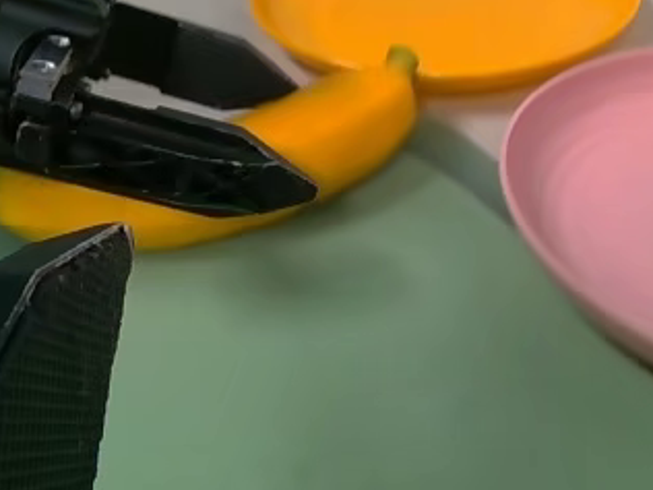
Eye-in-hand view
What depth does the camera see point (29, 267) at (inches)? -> 3.1 in
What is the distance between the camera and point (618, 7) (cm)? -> 39.5 cm
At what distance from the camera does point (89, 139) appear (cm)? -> 23.7 cm
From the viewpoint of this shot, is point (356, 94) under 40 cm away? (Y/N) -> Y
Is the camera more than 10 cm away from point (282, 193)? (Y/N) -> Y
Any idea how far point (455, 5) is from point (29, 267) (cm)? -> 38.7 cm
